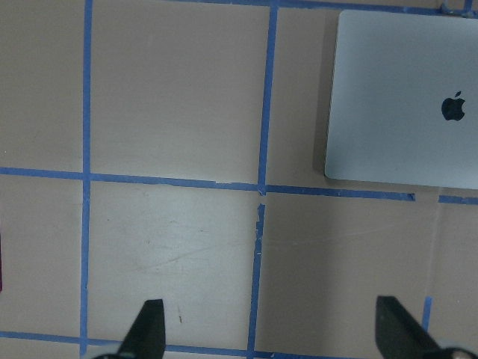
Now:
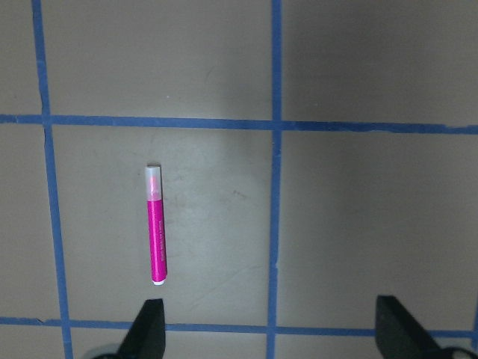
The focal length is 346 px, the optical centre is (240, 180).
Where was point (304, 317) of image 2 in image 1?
[109, 334]
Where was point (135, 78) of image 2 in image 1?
out of view
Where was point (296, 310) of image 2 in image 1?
[103, 328]
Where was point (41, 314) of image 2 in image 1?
out of view
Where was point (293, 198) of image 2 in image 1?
[100, 234]
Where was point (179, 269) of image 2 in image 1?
[9, 287]
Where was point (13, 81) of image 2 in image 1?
out of view
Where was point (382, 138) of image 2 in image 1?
[167, 190]
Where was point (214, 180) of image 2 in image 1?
[38, 216]
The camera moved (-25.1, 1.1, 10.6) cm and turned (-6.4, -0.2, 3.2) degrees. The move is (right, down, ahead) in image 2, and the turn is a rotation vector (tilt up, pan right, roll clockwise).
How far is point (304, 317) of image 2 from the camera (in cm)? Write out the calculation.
Match in image 1: (109, 334)
Lens distortion: small
Corrected for the turn = (109, 334) rotated by (6.4, 0.2, -3.2) degrees = (123, 296)
Shift in x = 123 − 304 = -181 px
Pixels from centre = 123 − 240 = -117 px
Depth = (focal length × move right − pixels from centre × move ahead) ÷ shift = (346 × (-25.1) − (-117) × 10.6) ÷ (-181) = (-8684.6 − (-1240.2)) ÷ (-181) = -7444.4 ÷ (-181) = 41.1 cm
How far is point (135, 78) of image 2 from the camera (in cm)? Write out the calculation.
Match in image 1: out of view, so can't triangulate
Depth by eye ≈ 36.0 cm
